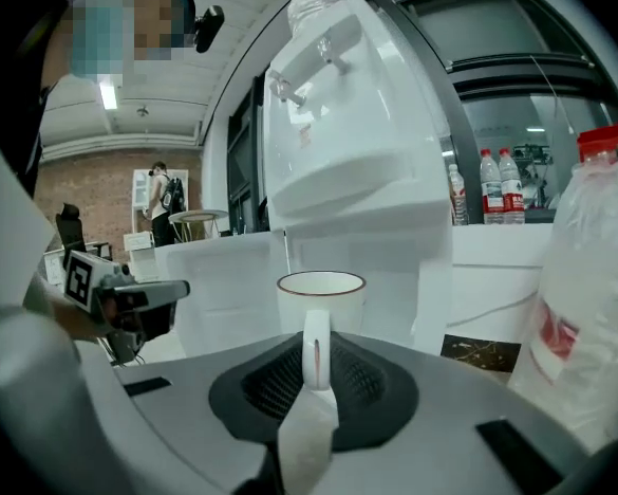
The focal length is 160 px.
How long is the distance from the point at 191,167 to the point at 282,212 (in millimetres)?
3735

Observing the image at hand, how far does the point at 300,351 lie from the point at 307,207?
180 mm

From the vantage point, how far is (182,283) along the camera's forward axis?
19.1cm

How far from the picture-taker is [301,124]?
0.868 feet

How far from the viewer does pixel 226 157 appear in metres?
2.260

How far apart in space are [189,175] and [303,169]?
3.655m

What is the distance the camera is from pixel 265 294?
1.209 feet

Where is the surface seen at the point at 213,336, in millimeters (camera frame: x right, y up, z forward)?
(-250, -230, 348)

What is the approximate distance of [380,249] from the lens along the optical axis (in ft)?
0.669

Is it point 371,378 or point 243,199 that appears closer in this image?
point 371,378

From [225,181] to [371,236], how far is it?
2.717m

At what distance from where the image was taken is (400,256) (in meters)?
0.185

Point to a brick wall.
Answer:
[92, 193]

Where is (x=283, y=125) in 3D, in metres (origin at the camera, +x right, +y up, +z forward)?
(-0.058, 0.271, 0.303)

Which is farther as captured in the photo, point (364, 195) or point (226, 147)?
point (226, 147)

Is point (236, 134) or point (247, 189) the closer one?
point (247, 189)

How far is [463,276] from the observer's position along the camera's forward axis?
0.944 ft

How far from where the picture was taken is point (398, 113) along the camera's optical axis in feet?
0.403
